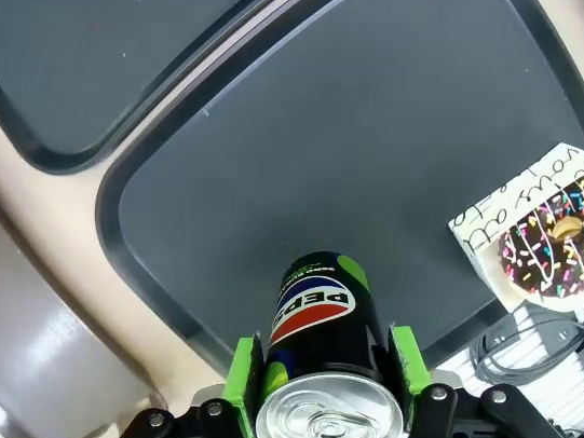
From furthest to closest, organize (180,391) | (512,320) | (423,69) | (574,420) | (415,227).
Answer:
(574,420) → (512,320) → (180,391) → (415,227) → (423,69)

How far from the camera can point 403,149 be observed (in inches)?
9.42

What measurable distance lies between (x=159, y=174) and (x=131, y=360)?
0.166m

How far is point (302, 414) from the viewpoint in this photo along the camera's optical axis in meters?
0.110

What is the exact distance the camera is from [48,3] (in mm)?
214

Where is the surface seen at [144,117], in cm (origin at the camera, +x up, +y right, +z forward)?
(6.7, -9.7, 23.9)

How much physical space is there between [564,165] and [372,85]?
0.441ft

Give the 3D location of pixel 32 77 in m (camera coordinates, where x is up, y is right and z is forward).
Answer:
(0.106, -0.192, 0.232)

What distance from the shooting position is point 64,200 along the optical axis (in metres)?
0.261

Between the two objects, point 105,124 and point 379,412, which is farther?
point 105,124

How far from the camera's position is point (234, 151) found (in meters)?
0.245

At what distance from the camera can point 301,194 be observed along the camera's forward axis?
251 mm

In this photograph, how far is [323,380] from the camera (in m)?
0.107

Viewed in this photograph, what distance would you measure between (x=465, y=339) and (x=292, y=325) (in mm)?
192

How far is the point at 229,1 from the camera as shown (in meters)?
0.216

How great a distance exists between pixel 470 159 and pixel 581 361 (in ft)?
1.570

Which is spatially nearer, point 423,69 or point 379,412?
point 379,412

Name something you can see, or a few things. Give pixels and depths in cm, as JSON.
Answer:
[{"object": "can", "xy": [323, 326], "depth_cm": 13.6}]
